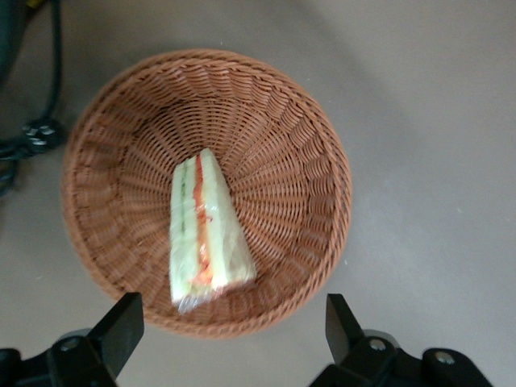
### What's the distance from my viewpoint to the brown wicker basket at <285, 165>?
Approx. 0.341 m.

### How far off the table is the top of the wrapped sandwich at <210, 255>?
Approx. 0.131 m.

